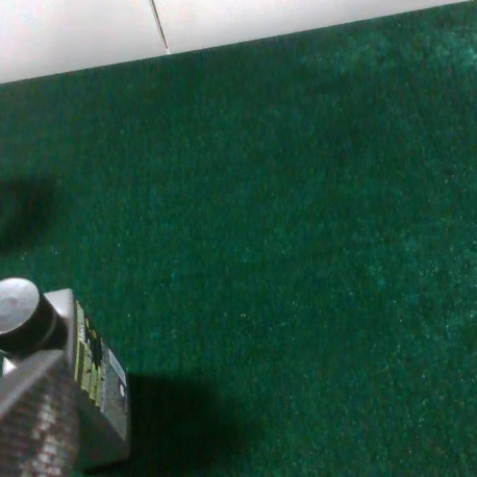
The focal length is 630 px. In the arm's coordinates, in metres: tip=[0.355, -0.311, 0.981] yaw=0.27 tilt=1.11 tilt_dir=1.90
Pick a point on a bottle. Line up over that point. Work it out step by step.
Bottle: at (84, 378)
Spot straight below the gripper: below the image
Offset right in the image ≈ -0.133 m
Offset up in the image ≈ 0.103 m
Image right, in the arm's axes = (cos(yaw), sin(yaw)) = (cos(0.27), sin(0.27)) = (0.964, 0.267)
Image up, in the arm's axes = (-sin(yaw), cos(yaw)) = (-0.267, 0.964)
Move = offset right * image right + offset up * image up = -0.133 * (0.964, 0.267) + 0.103 * (-0.267, 0.964) = (-0.156, 0.064) m
Target = tip + move = (0.355, -0.311) + (-0.156, 0.064) = (0.199, -0.247) m
Distance to move = sqrt((-0.156)^2 + 0.064^2) = 0.169 m
Lined up already (within 0.02 m)? 0.169 >= 0.02, so no
